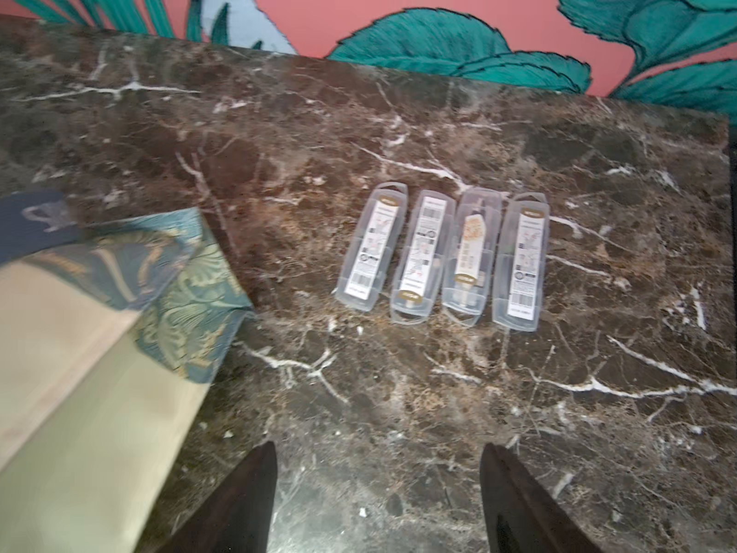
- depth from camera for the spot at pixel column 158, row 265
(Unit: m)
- 0.235 meters.
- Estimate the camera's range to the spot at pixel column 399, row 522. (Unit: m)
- 0.277 meters.
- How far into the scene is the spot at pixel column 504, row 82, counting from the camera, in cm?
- 39.4 centimeters.
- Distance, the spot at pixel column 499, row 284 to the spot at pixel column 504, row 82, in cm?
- 25.4 centimeters.
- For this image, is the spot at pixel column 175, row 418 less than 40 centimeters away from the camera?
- Yep.
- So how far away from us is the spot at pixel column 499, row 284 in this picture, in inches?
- 12.2 inches.
